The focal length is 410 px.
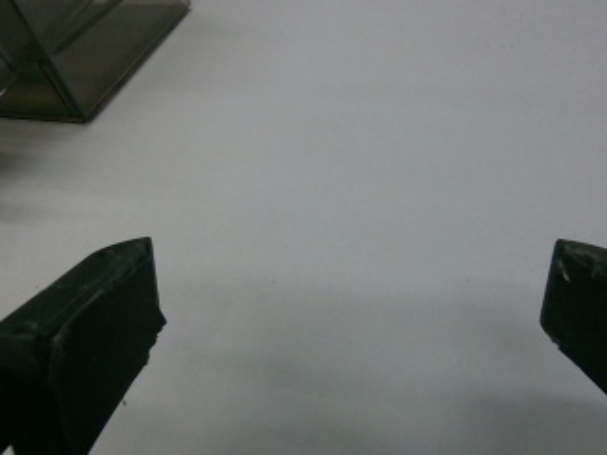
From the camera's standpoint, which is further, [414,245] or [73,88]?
[73,88]

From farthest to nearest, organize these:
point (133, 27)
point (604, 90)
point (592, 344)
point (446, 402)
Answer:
point (133, 27), point (604, 90), point (446, 402), point (592, 344)

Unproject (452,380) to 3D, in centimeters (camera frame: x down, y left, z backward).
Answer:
(4.3, -4.2, -11.4)

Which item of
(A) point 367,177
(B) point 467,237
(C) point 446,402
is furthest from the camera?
(A) point 367,177

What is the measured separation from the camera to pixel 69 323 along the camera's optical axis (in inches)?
2.37

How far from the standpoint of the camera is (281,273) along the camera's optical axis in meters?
0.142

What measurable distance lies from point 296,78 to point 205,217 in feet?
0.327

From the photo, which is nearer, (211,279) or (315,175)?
(211,279)

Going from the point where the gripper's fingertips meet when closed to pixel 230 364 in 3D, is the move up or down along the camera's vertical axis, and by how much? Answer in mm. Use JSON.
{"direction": "down", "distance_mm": 35}

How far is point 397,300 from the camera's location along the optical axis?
0.131m

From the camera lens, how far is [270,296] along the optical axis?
137 millimetres

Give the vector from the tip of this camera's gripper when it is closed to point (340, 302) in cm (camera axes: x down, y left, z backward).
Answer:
(1.8, -0.1, -2.1)

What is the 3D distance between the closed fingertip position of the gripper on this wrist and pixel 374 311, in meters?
0.029

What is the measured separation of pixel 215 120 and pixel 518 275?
149mm

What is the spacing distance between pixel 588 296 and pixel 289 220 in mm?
102

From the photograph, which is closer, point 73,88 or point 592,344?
point 592,344

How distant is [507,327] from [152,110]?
18.8 cm

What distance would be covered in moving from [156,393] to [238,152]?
105 millimetres

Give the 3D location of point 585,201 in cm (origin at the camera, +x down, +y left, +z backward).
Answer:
(-0.9, -10.4, -14.9)

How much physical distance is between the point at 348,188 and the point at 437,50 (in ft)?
0.379

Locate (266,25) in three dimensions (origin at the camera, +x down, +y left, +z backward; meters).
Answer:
(-0.128, 0.023, -0.261)

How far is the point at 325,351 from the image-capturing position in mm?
123

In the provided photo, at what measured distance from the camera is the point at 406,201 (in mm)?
157

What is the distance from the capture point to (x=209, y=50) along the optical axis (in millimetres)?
248

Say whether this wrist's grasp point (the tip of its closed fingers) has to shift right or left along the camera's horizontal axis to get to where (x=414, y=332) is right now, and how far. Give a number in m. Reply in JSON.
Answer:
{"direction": "right", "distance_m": 0.022}

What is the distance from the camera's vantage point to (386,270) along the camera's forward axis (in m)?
0.139

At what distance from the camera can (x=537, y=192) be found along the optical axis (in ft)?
0.506
